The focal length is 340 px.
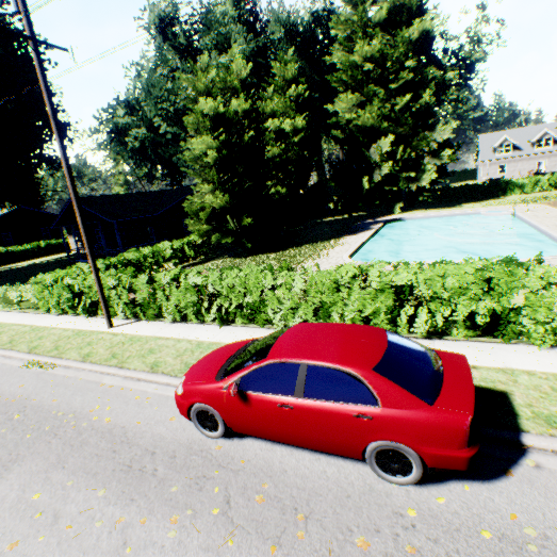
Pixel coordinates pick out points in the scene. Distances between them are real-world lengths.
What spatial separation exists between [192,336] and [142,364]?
1.89 meters

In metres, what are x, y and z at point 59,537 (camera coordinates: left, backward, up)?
(2.88, -4.18, -3.40)

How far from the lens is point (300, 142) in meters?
34.2

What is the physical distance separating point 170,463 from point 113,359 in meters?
4.91

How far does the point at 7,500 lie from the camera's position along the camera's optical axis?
4.85m

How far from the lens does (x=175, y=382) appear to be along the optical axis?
7666 millimetres

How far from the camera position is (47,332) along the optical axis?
12.1 m

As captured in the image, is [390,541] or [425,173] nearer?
[390,541]

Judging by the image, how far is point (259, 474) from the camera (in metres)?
4.91

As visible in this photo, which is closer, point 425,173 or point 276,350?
point 276,350

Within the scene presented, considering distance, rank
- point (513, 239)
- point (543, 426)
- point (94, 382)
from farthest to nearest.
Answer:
point (513, 239) → point (94, 382) → point (543, 426)

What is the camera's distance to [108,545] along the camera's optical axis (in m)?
4.02

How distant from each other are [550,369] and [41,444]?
31.7 ft

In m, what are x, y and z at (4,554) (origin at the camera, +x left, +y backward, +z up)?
(3.49, -4.01, -3.51)

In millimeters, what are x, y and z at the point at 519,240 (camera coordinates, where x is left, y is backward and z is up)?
(-17610, -26177, 2729)

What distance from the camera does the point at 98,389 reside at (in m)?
7.88

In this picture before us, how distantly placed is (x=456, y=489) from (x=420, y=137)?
3736 cm

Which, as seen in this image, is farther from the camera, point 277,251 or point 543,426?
point 277,251

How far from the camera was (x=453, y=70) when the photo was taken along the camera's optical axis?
35867mm

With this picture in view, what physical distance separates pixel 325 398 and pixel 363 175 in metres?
37.0

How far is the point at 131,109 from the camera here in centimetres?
4033

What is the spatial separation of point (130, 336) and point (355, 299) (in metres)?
7.20

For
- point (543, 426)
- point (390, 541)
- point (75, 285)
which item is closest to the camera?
point (390, 541)
